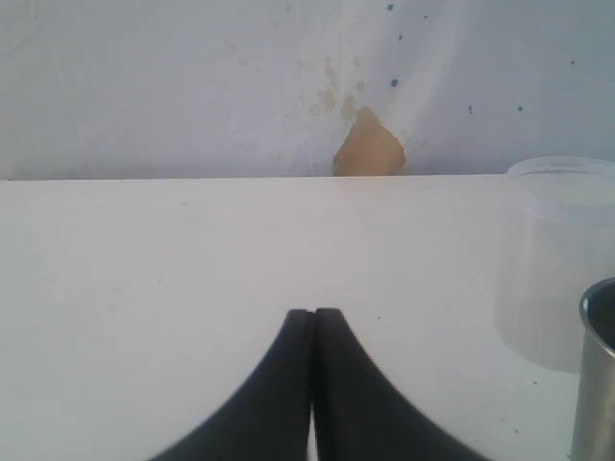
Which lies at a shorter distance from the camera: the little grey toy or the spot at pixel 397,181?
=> no little grey toy visible
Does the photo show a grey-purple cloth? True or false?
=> false
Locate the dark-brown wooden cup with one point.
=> can't see any dark-brown wooden cup
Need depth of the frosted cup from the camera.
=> 32.7 cm
